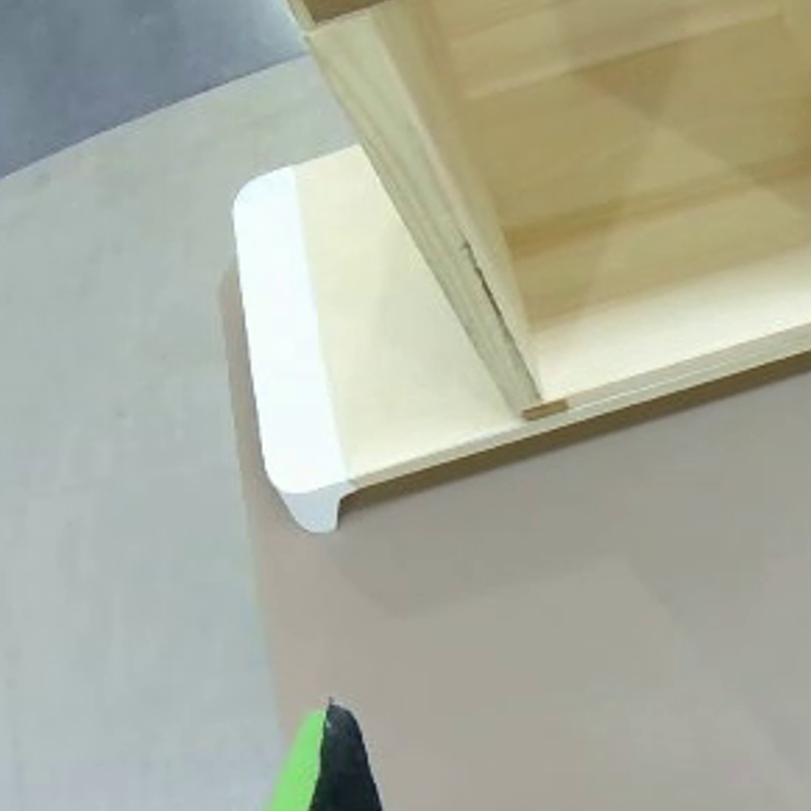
<question>The white base board at (285,363) width? Answer in a sentence.</question>
<answer>The span of the white base board at (285,363) from edge to edge is 3.9 cm.</answer>
